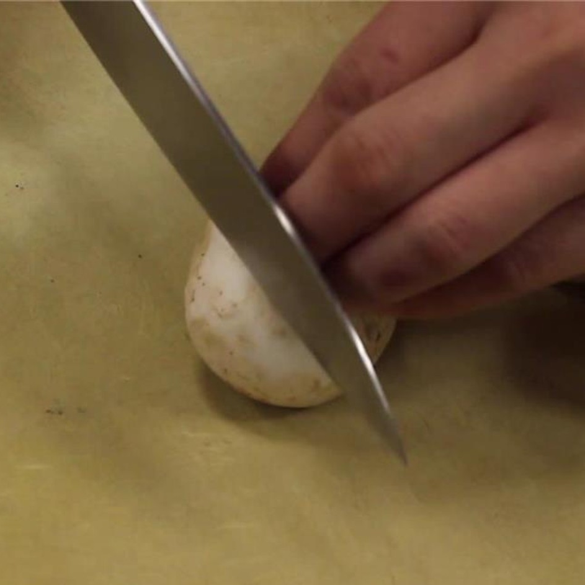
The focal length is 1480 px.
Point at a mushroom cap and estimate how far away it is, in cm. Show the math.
Position in the image: (257, 331)
Edge pixels: (188, 280), (339, 392)
Apparent size = sqrt((339 - 188)^2 + (392 - 280)^2) = 188 px
Physical size ≈ 4.2 cm
Depth = focal length * physical size / apparent size = 1480 * 4.2 / 188 = 33.1 cm
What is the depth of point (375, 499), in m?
0.338
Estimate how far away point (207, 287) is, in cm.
33.0
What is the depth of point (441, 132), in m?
0.267
